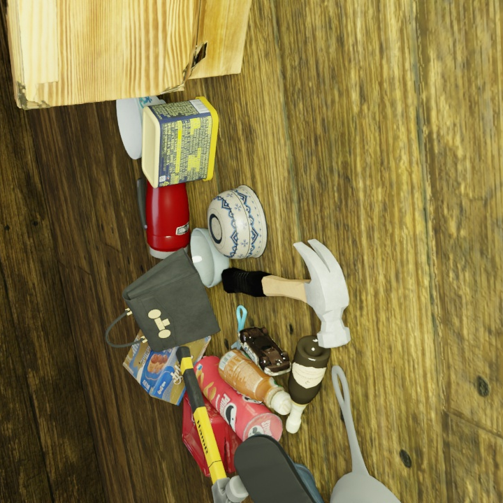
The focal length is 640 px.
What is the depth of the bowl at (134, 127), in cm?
123.4
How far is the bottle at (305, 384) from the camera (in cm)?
90.7
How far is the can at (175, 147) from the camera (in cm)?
106.3
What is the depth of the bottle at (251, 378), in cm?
103.8
